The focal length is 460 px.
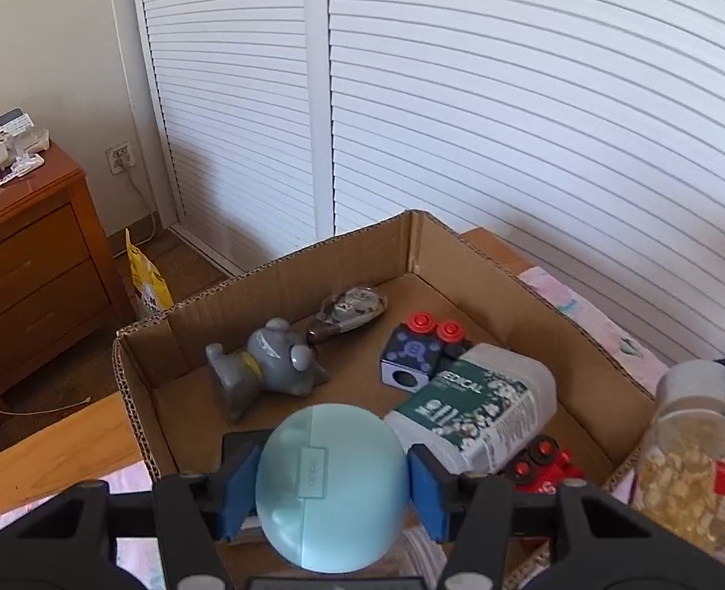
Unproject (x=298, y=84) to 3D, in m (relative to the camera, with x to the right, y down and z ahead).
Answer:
(-0.103, -0.357, 0.705)

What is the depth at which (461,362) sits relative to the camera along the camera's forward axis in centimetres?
26.2

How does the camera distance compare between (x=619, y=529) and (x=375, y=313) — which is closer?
(x=619, y=529)

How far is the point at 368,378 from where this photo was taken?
309mm

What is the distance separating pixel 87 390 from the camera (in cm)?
93.6

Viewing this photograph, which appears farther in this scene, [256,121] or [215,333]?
[256,121]

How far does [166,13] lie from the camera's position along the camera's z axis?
34.65 inches

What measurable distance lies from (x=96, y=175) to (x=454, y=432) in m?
1.336

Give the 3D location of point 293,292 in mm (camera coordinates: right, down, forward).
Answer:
(-51, -2, 332)

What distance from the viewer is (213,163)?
107.8cm

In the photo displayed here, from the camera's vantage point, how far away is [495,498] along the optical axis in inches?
3.35

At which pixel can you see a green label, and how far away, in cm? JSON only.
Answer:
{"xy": [475, 415], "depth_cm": 21.7}

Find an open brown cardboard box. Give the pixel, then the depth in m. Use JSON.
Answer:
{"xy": [468, 269], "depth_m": 0.334}

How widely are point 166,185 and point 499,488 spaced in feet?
4.796

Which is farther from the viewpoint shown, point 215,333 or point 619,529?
point 215,333

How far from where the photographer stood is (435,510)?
0.104 meters

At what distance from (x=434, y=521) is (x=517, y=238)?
0.498 m

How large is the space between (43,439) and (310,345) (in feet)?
0.729

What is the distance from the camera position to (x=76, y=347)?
102.3 centimetres

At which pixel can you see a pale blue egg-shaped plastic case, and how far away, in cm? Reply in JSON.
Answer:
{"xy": [334, 488], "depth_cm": 12.6}
